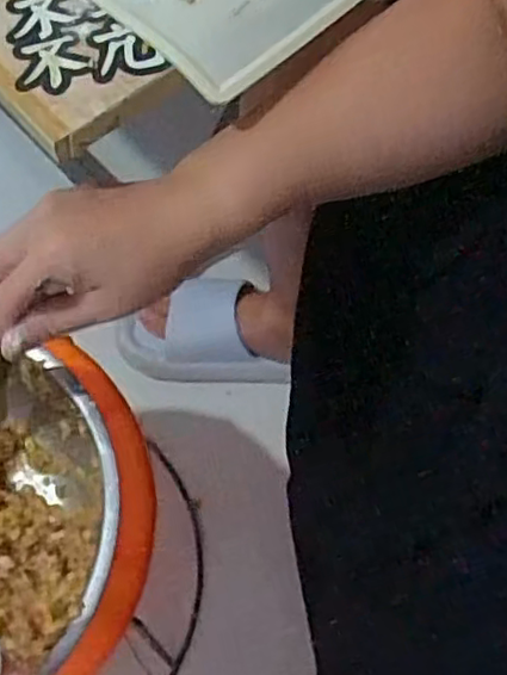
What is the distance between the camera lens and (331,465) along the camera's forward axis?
0.57 meters

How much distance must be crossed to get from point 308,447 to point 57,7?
0.36 meters

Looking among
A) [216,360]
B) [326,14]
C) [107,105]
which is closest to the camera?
[107,105]

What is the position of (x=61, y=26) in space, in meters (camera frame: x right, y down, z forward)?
(-0.096, -0.156, 0.361)

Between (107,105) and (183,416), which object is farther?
(183,416)

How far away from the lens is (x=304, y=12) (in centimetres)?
37.5

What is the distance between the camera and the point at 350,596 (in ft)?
1.86

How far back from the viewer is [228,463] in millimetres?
844

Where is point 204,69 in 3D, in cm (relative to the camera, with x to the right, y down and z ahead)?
(-2.3, -12.9, 35.2)

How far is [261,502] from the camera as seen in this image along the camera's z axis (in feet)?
2.78

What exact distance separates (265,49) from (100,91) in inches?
3.36

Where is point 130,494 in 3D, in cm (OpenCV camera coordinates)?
(-8.2, 10.3, 50.9)

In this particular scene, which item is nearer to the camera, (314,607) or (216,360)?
(314,607)

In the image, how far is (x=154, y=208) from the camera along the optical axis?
0.36 meters

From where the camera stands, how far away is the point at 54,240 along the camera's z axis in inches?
13.71

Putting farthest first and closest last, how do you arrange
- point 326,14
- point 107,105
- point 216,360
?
point 216,360 > point 326,14 > point 107,105

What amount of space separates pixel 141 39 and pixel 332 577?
41.1 centimetres

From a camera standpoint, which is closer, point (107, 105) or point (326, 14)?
point (107, 105)

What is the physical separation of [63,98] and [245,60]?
90mm

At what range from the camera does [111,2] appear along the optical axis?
0.37 meters

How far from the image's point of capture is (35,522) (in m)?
0.48

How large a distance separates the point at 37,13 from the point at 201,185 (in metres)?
0.12

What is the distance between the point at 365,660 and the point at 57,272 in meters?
0.36
